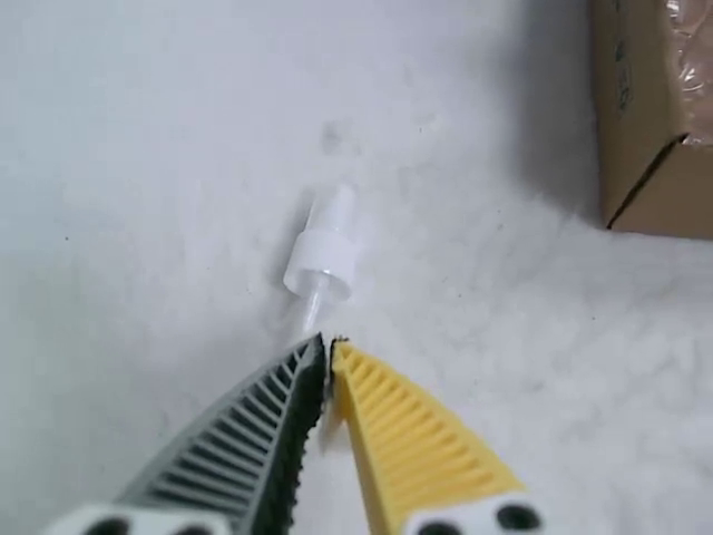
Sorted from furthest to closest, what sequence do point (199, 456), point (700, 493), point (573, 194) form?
point (573, 194) → point (700, 493) → point (199, 456)

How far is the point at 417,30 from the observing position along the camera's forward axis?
0.765 ft

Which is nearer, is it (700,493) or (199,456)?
(199,456)

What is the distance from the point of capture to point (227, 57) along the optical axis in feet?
0.765

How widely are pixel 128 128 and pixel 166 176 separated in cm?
3.4

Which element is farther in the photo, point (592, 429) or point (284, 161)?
point (284, 161)

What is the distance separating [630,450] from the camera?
5.82 inches

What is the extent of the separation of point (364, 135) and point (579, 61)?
0.099m

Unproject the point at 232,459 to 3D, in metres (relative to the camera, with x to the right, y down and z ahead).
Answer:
(-0.022, 0.033, 0.088)

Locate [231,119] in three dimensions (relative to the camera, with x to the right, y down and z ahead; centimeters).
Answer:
(-5.4, -6.4, 21.6)

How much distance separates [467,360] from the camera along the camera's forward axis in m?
0.163

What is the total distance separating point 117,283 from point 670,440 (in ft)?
0.619

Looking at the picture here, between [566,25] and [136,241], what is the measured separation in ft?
0.681

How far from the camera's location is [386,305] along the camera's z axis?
0.568ft

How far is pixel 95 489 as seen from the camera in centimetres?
15.3

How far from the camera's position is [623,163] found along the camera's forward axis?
6.57 inches

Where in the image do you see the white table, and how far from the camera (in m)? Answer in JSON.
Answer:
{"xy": [134, 134], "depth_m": 0.216}

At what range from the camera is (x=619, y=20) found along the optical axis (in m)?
0.183
